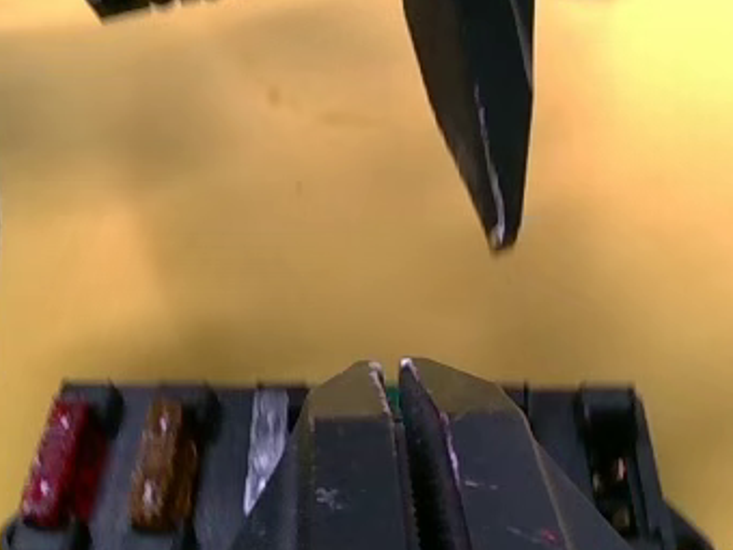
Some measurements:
How far from the camera would you say pixel (78, 501) is? I need it in centimeters. Leave out the unit. 11.9
What's the depth to pixel (251, 425)? I need it in centimeters. Leave out the unit. 12.8
Is it the case that pixel (339, 389) is closer to the camera than pixel (305, 167)? Answer yes or no. yes
Does pixel (315, 501) lie beyond 3 cm of the camera? Answer yes or no. yes
